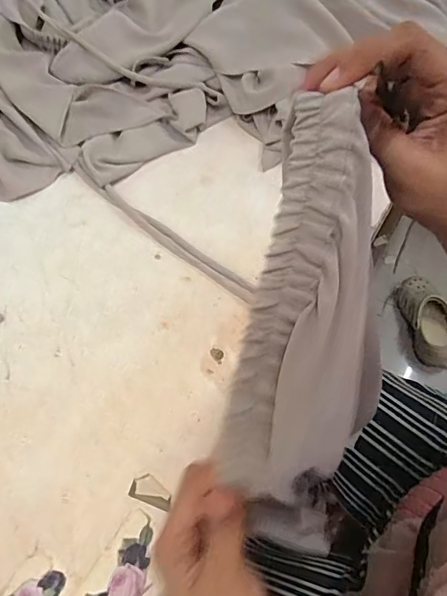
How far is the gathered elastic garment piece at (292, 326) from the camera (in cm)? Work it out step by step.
Opposite edges: (357, 90), (260, 538)
Actual span ≈ 23.3 cm
Span in pixels = √((357 − 260)² + (538 − 90)²) = 458 px
Focal length ≈ 460 px
Depth = focal length × actual span / span in pixels = 460 × 23.3 / 458 = 23.4 cm
